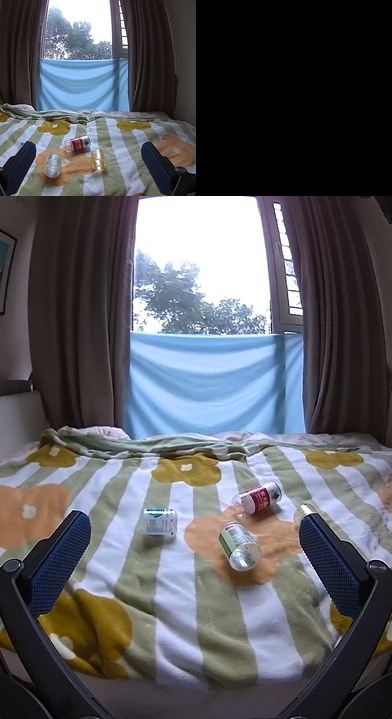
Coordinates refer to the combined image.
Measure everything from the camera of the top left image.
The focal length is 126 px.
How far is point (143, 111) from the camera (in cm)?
121.3
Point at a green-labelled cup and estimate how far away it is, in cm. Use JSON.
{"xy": [52, 165], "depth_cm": 37.0}
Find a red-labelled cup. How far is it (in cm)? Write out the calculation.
Pixel: (79, 143)
Opposite edges: (66, 147), (90, 140)
Size in the image = √((90 − 66)² + (147 − 140)²) = 25 px
Actual size ≈ 11.8 cm
Depth = focal length × actual size ÷ size in the image = 126 × 11.8 ÷ 25 = 59.5 cm
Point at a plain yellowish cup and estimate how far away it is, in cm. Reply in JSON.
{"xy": [98, 159], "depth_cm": 44.8}
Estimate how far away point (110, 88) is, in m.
1.342
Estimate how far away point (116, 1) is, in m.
1.212
